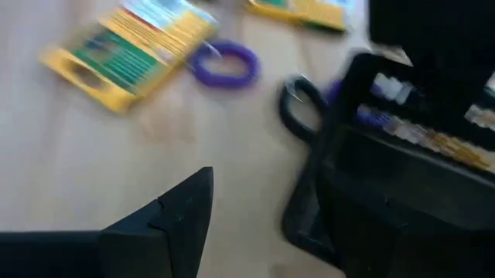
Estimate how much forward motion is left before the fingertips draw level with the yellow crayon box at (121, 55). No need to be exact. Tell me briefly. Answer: Still 0.10 m.
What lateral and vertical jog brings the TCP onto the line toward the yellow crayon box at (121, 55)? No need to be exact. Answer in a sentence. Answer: The move is 0.10 m to the left and 0.05 m up.
